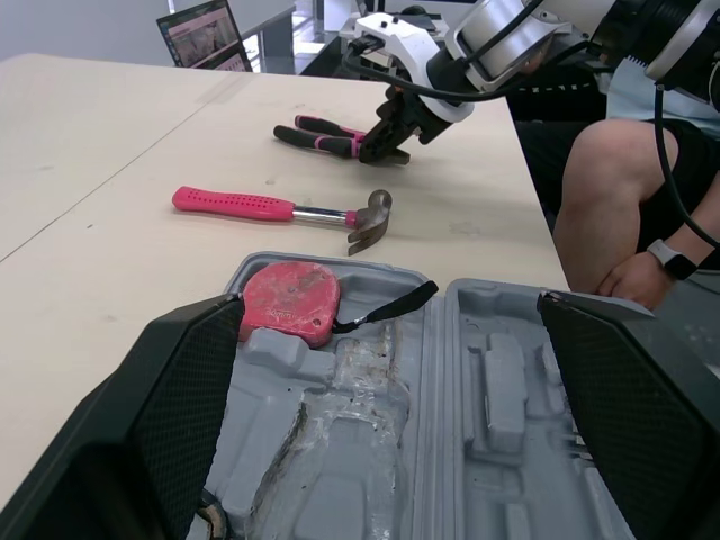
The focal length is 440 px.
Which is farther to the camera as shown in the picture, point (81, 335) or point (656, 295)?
point (656, 295)

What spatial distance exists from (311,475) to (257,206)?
0.737ft

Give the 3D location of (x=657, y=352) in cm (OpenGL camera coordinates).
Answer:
(4.5, -1.2, -6.5)

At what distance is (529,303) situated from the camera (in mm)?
261

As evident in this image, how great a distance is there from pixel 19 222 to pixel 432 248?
32.0cm

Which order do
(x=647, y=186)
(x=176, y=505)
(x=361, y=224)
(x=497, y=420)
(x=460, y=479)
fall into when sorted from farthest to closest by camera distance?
1. (x=647, y=186)
2. (x=361, y=224)
3. (x=497, y=420)
4. (x=460, y=479)
5. (x=176, y=505)

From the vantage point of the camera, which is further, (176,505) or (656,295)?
(656,295)

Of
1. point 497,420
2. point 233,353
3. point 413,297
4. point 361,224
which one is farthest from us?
point 361,224

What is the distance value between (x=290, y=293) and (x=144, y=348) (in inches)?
7.40

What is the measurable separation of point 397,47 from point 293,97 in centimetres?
28.5

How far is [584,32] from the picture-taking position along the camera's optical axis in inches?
11.68

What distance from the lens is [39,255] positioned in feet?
1.022

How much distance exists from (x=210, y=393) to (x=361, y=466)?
0.419ft

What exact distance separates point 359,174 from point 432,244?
12.4 cm

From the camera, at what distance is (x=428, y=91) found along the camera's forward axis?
1.104 ft

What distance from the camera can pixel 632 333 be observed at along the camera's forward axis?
0.228 feet

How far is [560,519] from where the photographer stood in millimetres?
172

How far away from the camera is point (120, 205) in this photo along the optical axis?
0.368m

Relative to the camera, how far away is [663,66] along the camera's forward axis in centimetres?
28.7

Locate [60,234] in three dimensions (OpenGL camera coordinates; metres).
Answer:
(-0.223, 0.027, -0.333)

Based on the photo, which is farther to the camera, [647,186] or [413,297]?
[647,186]

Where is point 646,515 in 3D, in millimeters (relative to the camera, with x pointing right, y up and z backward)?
(44, -37, -66)

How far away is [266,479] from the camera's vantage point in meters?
0.179
